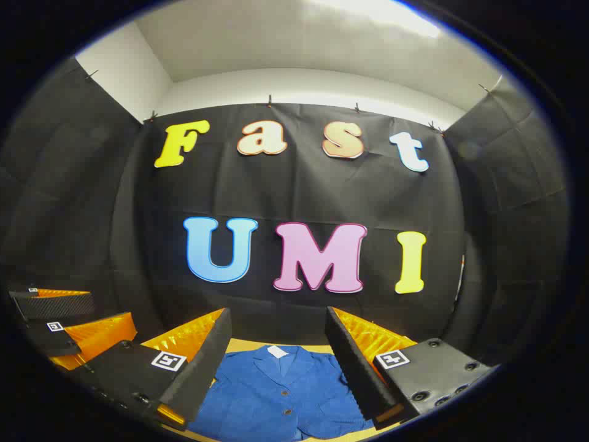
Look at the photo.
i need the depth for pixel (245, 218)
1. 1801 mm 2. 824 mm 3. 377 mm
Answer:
2.
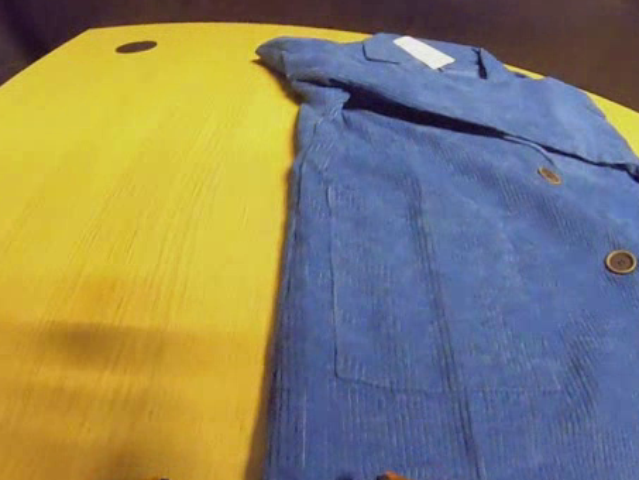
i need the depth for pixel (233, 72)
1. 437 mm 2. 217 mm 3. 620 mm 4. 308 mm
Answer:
1.
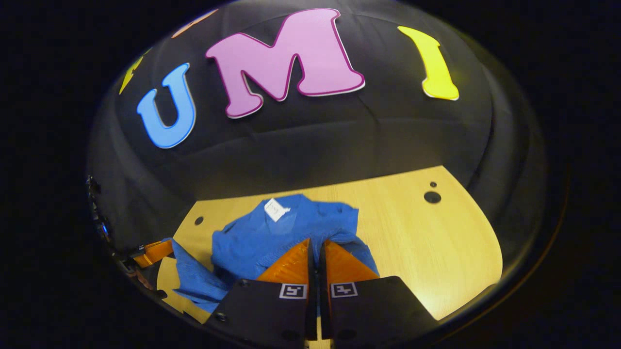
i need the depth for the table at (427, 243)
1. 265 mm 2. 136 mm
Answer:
1.
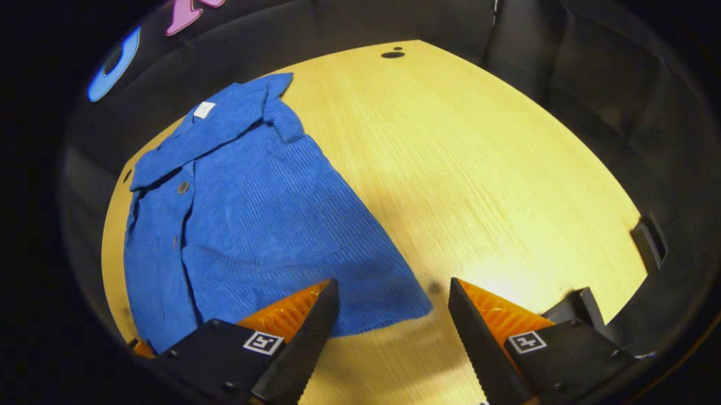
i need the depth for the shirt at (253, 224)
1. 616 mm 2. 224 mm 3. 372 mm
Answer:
2.
